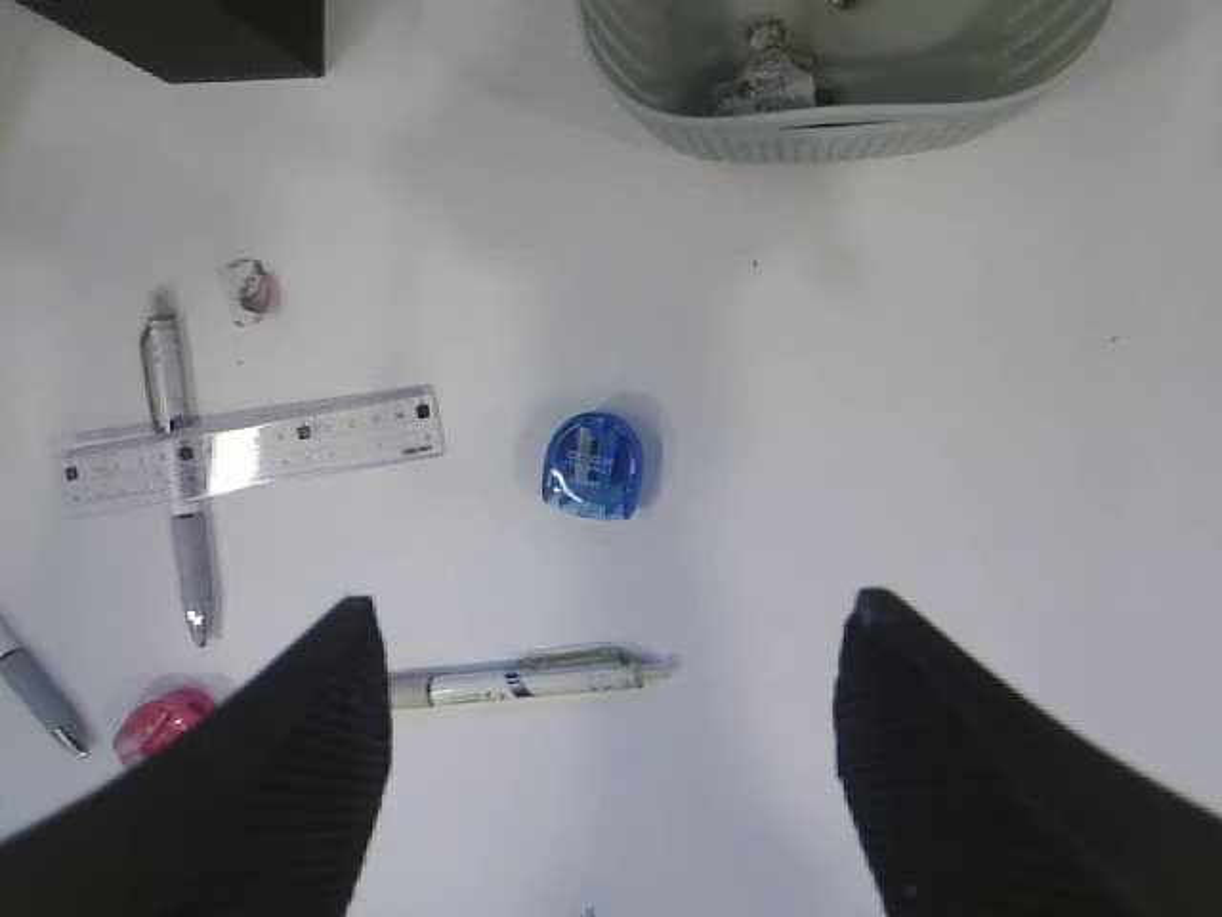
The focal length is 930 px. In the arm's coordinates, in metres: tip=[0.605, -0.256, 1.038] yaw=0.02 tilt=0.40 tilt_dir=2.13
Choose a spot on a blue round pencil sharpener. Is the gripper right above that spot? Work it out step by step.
Blue round pencil sharpener: at (594, 465)
Where the gripper would land: (728, 437)
Offset right in the picture ≈ -0.048 m
Offset up in the picture ≈ -0.009 m
Picture right, in the arm's axes = (cos(yaw), sin(yaw)) = (cos(0.02), sin(0.02)) = (1.000, 0.020)
Picture up, in the arm's axes = (-sin(yaw), cos(yaw)) = (-0.020, 1.000)
Move = offset right × picture right + offset up × picture up = -0.048 × (1.000, 0.020) + (-0.009) × (-0.020, 1.000) = (-0.048, -0.010) m
Goal = tip + move = (0.605, -0.256) + (-0.048, -0.010) = (0.557, -0.266) m
Length of the move = √((-0.048)² + (-0.010)²) = 0.049 m
Lined up (within 0.02 m)? 0.049 ≥ 0.02, so no
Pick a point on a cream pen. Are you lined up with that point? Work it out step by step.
Cream pen: at (531, 677)
Where the gripper would land: (728, 437)
Offset right in the picture ≈ -0.074 m
Offset up in the picture ≈ -0.093 m
Picture right, in the arm's axes = (cos(yaw), sin(yaw)) = (cos(0.02), sin(0.02)) = (1.000, 0.020)
Picture up, in the arm's axes = (-sin(yaw), cos(yaw)) = (-0.020, 1.000)
Move = offset right × picture right + offset up × picture up = -0.074 × (1.000, 0.020) + (-0.093) × (-0.020, 1.000) = (-0.072, -0.094) m
Goal = tip + move = (0.605, -0.256) + (-0.072, -0.094) = (0.533, -0.350) m
Length of the move = √((-0.072)² + (-0.094)²) = 0.118 m
Lined up (within 0.02 m)? 0.118 ≥ 0.02, so no
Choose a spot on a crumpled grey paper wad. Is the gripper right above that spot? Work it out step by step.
Crumpled grey paper wad: at (768, 71)
Where the gripper would land: (728, 437)
Offset right in the picture ≈ 0.014 m
Offset up in the picture ≈ 0.134 m
Picture right, in the arm's axes = (cos(yaw), sin(yaw)) = (cos(0.02), sin(0.02)) = (1.000, 0.020)
Picture up, in the arm's axes = (-sin(yaw), cos(yaw)) = (-0.020, 1.000)
Move = offset right × picture right + offset up × picture up = 0.014 × (1.000, 0.020) + 0.134 × (-0.020, 1.000) = (0.011, 0.134) m
Goal = tip + move = (0.605, -0.256) + (0.011, 0.134) = (0.616, -0.122) m
Length of the move = √(0.011² + 0.134²) = 0.134 m
Lined up (within 0.02 m)? 0.134 ≥ 0.02, so no
